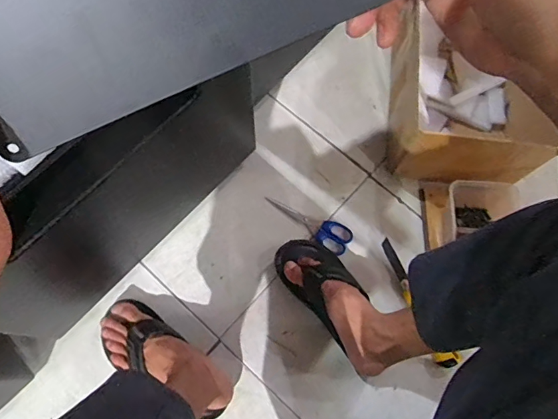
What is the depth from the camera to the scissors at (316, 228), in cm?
80.4
